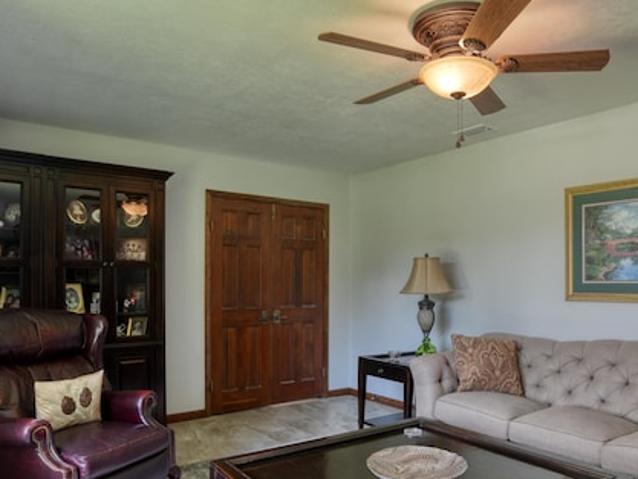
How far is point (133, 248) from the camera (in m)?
4.11
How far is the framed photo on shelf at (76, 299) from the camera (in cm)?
385.0
